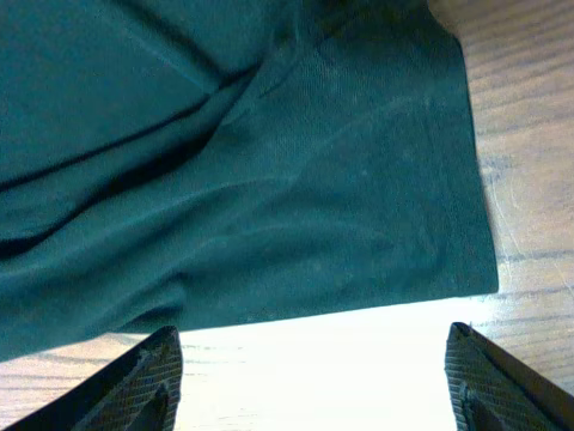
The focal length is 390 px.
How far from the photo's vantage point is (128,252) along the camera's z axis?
0.251 metres

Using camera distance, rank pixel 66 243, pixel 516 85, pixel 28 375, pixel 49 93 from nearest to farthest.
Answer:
pixel 516 85 < pixel 49 93 < pixel 66 243 < pixel 28 375

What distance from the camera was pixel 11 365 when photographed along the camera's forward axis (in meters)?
0.328

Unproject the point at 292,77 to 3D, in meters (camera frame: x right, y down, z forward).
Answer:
(0.003, -0.068, 0.190)

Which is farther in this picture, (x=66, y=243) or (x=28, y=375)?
(x=28, y=375)

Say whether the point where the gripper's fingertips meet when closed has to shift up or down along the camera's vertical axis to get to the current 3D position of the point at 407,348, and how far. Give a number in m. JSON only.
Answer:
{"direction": "down", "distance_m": 0.046}

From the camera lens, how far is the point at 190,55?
0.655ft

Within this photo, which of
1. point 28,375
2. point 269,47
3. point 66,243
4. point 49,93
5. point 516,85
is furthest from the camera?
point 28,375

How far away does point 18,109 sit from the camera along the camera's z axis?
9.36 inches

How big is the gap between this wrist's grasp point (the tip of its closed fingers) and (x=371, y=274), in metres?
0.128

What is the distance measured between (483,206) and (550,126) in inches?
1.84

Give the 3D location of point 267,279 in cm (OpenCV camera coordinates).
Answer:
(-1.1, 3.8, 23.5)

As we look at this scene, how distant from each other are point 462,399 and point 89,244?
0.244m

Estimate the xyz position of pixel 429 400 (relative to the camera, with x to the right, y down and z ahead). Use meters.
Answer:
(0.091, 0.117, 0.239)

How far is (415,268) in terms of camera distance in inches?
8.20

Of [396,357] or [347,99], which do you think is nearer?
[347,99]

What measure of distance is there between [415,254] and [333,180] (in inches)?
2.37

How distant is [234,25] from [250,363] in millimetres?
206

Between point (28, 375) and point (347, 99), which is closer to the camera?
point (347, 99)

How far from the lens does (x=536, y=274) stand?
0.638 ft

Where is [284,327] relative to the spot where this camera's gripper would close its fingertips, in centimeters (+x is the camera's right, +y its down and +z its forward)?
(-0.7, 3.6, 15.2)

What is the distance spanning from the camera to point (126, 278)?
10.09 inches

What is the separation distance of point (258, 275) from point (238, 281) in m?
0.014

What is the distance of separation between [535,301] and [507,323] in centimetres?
2.0

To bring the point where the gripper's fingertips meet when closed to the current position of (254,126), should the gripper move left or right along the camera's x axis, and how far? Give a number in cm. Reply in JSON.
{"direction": "left", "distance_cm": 2.3}

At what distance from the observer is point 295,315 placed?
23.9 centimetres

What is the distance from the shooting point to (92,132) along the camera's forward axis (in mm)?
231
